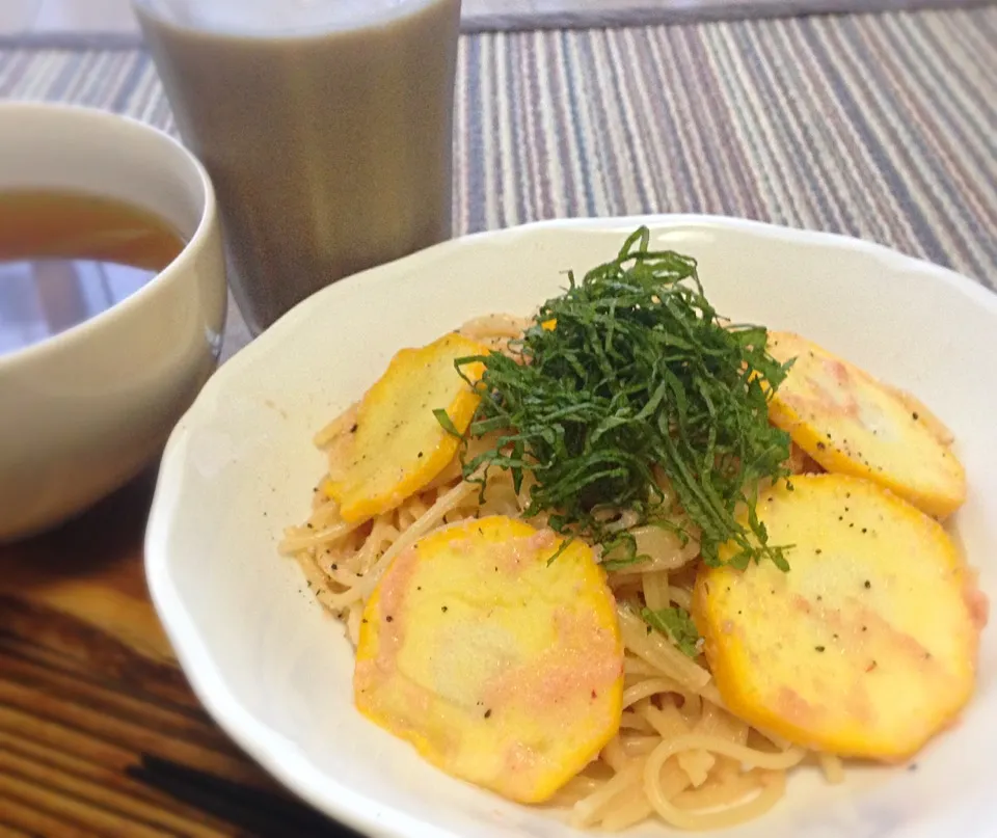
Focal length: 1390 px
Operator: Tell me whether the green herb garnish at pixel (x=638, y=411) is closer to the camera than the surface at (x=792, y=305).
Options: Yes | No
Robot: Yes
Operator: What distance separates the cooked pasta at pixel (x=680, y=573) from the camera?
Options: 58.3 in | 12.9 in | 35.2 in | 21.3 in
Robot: 12.9 in
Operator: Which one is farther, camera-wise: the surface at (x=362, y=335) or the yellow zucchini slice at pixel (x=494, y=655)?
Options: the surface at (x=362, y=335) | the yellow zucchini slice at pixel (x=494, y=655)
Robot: the surface at (x=362, y=335)
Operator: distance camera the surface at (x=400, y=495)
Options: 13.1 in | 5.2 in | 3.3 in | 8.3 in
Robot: 13.1 in
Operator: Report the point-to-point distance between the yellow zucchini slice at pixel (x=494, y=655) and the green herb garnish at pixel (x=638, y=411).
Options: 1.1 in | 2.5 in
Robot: 2.5 in
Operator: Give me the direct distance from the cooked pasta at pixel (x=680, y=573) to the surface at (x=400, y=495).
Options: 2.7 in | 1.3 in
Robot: 2.7 in
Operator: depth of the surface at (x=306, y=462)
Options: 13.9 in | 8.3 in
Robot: 13.9 in
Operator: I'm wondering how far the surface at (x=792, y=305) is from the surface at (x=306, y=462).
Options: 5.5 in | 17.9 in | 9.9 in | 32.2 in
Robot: 5.5 in
